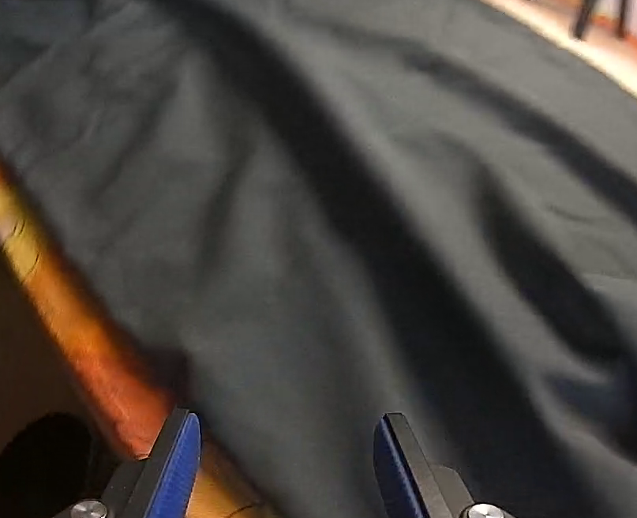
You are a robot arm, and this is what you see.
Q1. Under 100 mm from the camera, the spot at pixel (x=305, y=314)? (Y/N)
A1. N

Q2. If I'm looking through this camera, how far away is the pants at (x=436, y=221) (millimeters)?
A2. I'd say 184 mm.

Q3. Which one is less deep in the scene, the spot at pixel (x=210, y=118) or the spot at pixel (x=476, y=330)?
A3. The spot at pixel (x=476, y=330) is closer.

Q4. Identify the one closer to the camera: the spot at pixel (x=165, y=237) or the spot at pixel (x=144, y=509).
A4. It's the spot at pixel (x=144, y=509).

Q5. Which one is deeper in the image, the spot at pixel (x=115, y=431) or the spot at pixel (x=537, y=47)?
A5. The spot at pixel (x=537, y=47) is farther.

